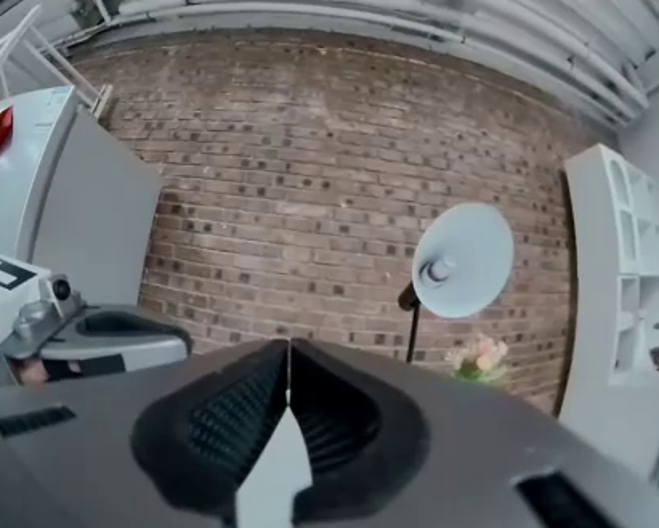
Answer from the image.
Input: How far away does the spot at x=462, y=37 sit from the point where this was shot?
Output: 0.932 meters
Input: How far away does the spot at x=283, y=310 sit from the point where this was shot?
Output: 0.918 meters
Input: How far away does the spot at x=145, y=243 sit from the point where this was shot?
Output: 0.767 meters
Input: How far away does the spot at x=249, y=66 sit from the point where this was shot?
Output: 0.919 meters
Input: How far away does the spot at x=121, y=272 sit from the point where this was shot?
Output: 0.648 meters
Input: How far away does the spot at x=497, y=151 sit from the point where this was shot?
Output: 1.085 meters
